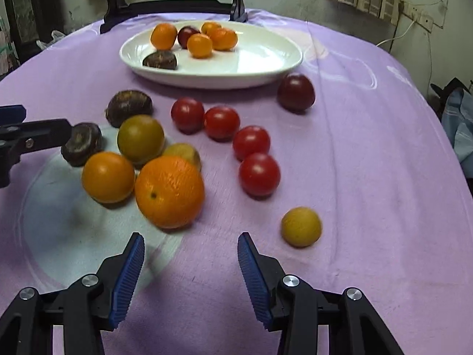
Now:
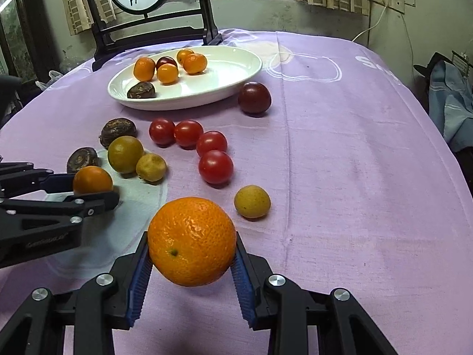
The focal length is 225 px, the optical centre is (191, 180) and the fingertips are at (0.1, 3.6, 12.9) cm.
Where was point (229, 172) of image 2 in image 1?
[276, 183]
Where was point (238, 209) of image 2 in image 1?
[286, 234]
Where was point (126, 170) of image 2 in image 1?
[142, 160]
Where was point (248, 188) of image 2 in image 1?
[301, 211]
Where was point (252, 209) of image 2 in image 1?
[303, 237]
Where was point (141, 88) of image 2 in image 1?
[161, 56]
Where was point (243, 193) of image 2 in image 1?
[294, 217]
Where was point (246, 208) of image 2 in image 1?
[297, 236]
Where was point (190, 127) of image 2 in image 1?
[225, 115]
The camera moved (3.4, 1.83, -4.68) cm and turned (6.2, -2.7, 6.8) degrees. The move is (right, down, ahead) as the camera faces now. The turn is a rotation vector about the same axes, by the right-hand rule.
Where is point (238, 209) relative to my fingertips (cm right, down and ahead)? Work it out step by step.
In image 1: (286, 234)
Lens distortion: too large to triangulate
Estimated depth ~ 16.6 cm
Right of the camera = (x - centre x) * depth / focal length = (238 - 191) * 16.6 / 225 = 3.5 cm
Down from the camera = (y - centre y) * depth / focal length = (209 - 180) * 16.6 / 225 = 2.1 cm
Offset = (right, down, depth) - fingertips = (3.5, 2.1, 16.6) - (0.1, 3.6, 12.9) = (3.4, -1.5, 3.7) cm
Is that point where the fingertips would close? no
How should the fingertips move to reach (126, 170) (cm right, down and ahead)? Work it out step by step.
In image 1: (142, 160)
Lens distortion: small
With the camera's turn undone = (142, 160) rotated by (-6.2, 2.7, -6.8) degrees = (153, 190)
Parallax in x = 153 - 126 = 27 px
Pixels from centre = 153 - 191 = -38 px
Depth = (focal length * move right - pixels from centre * move ahead) / parallax = (225 * 3.4 - (-38) * (-4.68)) / 27 = (765 - 177.84) / 27 = 587.16 / 27 = 21.7 cm
Right of the camera ~ -6.4 cm
Down from the camera ~ -1.1 cm
Offset = (right, down, depth) - fingertips = (-6.4, -1.1, 21.7) - (0.1, 3.6, 12.9) = (-6.5, -4.7, 8.8) cm
Is that point where the fingertips would close? no
